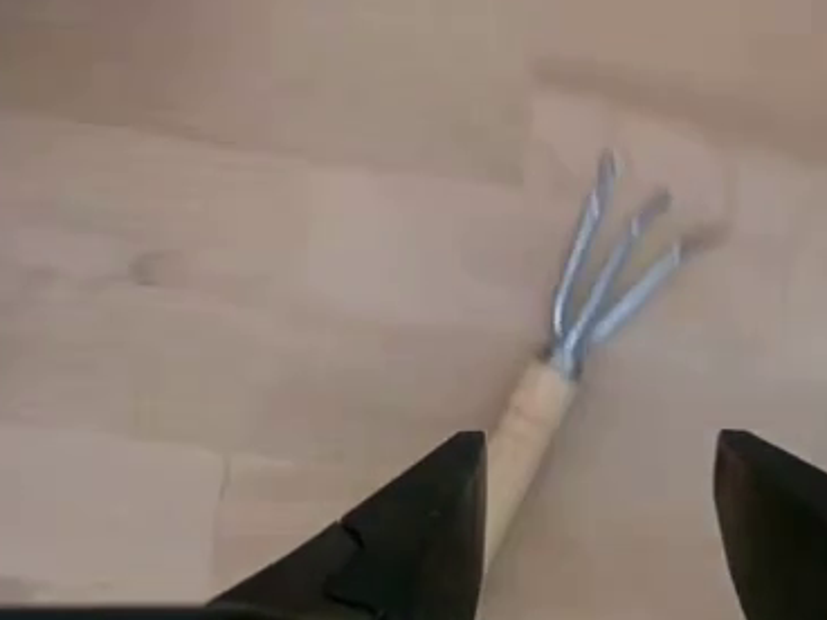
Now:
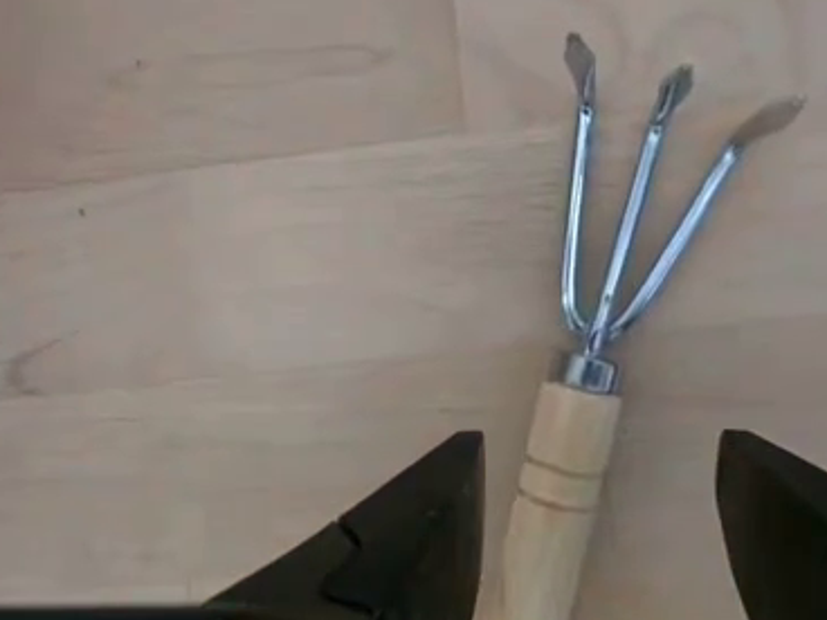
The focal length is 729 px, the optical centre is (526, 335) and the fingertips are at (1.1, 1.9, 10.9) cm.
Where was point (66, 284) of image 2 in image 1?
[201, 211]
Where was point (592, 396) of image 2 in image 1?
[561, 378]
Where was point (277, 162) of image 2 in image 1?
[380, 172]
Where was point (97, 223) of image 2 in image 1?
[235, 176]
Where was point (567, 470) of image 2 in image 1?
[536, 421]
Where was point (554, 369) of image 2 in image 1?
[540, 354]
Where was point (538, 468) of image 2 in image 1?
[517, 416]
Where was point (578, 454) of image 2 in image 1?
[546, 413]
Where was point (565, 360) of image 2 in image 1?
[548, 350]
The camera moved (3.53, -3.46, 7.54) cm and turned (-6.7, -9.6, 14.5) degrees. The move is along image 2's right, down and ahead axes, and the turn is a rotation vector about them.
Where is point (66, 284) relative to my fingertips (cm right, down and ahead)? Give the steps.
Match in image 1: (201, 211)
Lens distortion: small
With the camera's turn undone = (201, 211) rotated by (6.7, 9.6, -14.5) degrees = (303, 200)
Disparity in x = 303 - 66 = 237 px
Pixels from centre = 303 - 526 = -223 px
Depth = (focal length × move right - pixels from centre × move ahead) / disparity = (729 × 3.53 - (-223) × 7.54) / 237 = (2573.37 - (-1681.42)) / 237 = 4254.79 / 237 = 18.0 cm
Right of the camera = (x - centre x) × depth / focal length = (66 - 526) × 18.0 / 729 = -11.4 cm
Down from the camera = (y - centre y) × depth / focal length = (284 - 335) × 18.0 / 729 = -1.3 cm
From the fingertips = (right, down, depth) - fingertips = (-11.4, -1.3, 18.0) - (1.1, 1.9, 10.9) = (-12.5, -3.2, 7.1) cm
Between the fingers? no
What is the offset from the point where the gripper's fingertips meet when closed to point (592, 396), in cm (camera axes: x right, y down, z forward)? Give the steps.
Match in image 1: (561, 378)
Lens distortion: small
With the camera's turn undone = (561, 378) rotated by (6.7, 9.6, -14.5) degrees = (684, 267)
Disparity in y = 267 - 396 = -129 px
Pixels from centre = 267 - 335 = -68 px
Depth = (focal length × move down - pixels from centre × move ahead) / disparity = (729 × (-3.46) - (-68) × 7.54) / (-129) = (-2522.34 - (-512.72)) / (-129) = -2009.62 / (-129) = 15.6 cm
Right of the camera = (x - centre x) × depth / focal length = (592 - 526) × 15.6 / 729 = 1.4 cm
Down from the camera = (y - centre y) × depth / focal length = (396 - 335) × 15.6 / 729 = 1.3 cm
From the fingertips = (right, down, depth) - fingertips = (1.4, 1.3, 15.6) - (1.1, 1.9, 10.9) = (0.3, -0.6, 4.7) cm
Between the fingers? no
